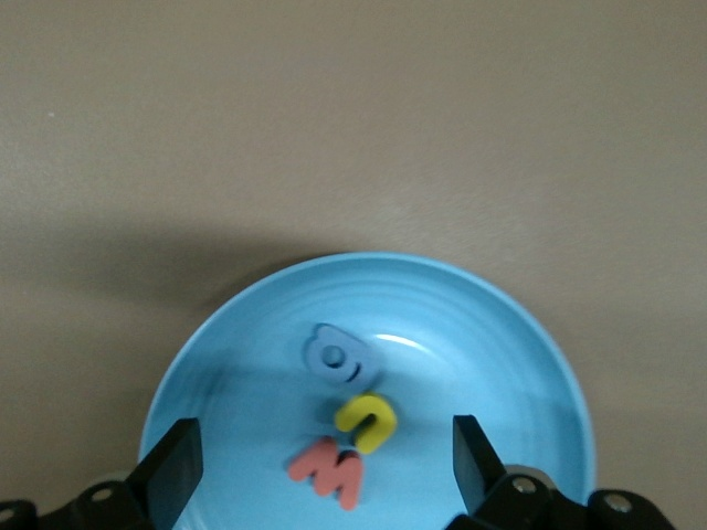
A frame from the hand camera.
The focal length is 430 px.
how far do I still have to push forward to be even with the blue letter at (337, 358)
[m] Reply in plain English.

Along where the gripper points, the separation between its tips and the blue letter at (337, 358) is 0.036 meters.

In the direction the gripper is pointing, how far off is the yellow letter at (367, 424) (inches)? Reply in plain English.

Moving straight along its axis, the tool tip reaches the level of the yellow letter at (367, 424) after 1.3 inches.

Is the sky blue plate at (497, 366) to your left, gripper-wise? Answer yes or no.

No.

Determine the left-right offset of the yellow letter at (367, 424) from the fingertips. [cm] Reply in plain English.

With respect to the gripper tips, the lateral displacement of the yellow letter at (367, 424) is 1.6 centimeters right.

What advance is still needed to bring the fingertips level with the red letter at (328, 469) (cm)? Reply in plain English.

The gripper's remaining advance to be level with the red letter at (328, 469) is 2.6 centimeters.

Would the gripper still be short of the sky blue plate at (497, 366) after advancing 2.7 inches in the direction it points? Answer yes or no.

No.

